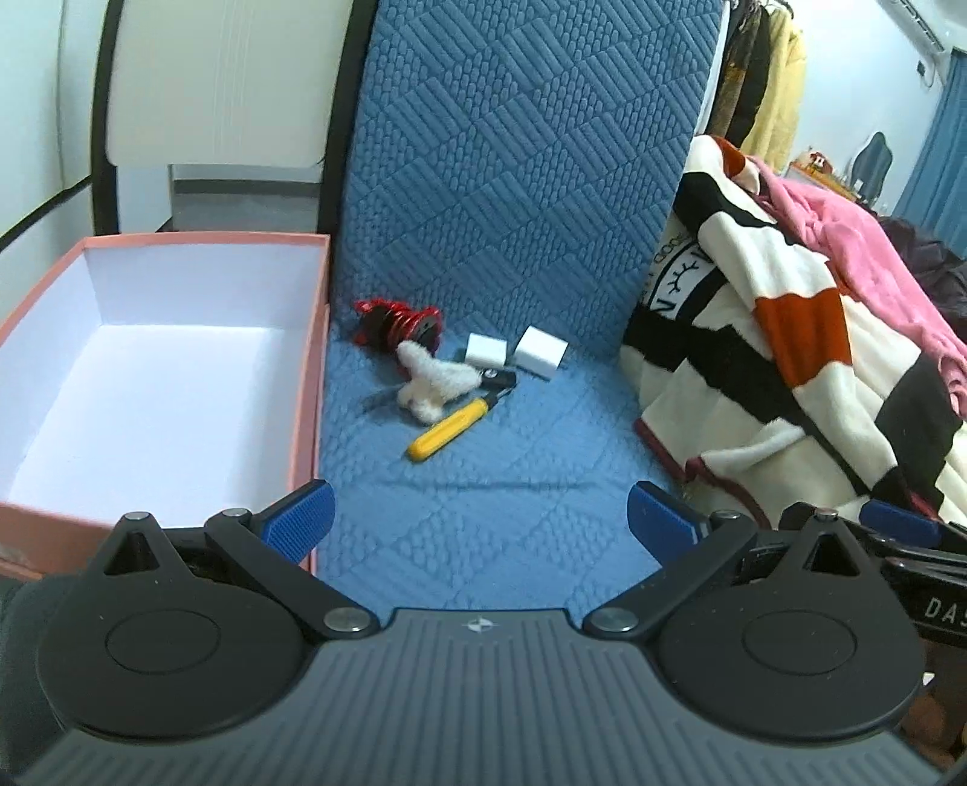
Query: What's the actual width across the small white charger cube at <538, 353>?
A) 5.1 cm
B) 2.9 cm
Result: A)
Query: Where along the depth axis is the small white charger cube at <538, 353>, counting from the camera?
A) 75.1 cm
B) 51.4 cm
Result: B)
Query: Not the pixel distance, the real one: how far is the yellow-handled screwdriver at <451, 427> from the small white charger cube at <538, 353>?
A) 22.5 cm
B) 15.8 cm
Result: B)
Query: Measure the straight-line distance from the blue quilted seat at <521, 137> to the pink box at <162, 364>.
A) 44.1 cm
B) 63.4 cm
Result: A)
